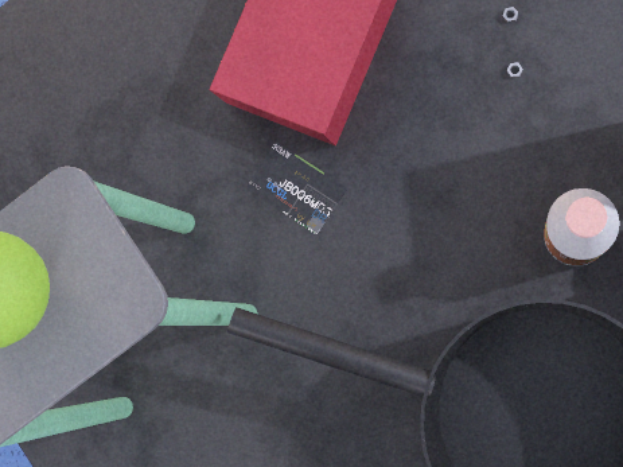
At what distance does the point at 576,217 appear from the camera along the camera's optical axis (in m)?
0.727

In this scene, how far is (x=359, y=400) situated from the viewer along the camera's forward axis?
901mm

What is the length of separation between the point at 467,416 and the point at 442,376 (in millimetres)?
54

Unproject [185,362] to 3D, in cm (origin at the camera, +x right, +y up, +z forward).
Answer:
(-12.2, -12.5, 94.1)

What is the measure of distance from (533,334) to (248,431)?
0.926 ft

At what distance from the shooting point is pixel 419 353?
0.894 meters

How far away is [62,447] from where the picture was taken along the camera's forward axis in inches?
37.74

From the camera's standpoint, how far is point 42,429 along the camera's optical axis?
0.771 m

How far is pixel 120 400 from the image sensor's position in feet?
3.048

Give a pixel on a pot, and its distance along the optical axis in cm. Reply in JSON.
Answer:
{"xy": [526, 412], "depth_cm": 86.4}

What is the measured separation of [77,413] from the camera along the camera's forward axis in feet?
2.732

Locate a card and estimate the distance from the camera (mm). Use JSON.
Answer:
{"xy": [296, 187], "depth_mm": 933}

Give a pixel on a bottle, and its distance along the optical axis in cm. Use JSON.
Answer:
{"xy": [580, 226], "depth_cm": 72.6}

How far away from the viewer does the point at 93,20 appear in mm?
996

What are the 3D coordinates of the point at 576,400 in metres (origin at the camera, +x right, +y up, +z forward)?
(0.236, -0.149, 0.856)
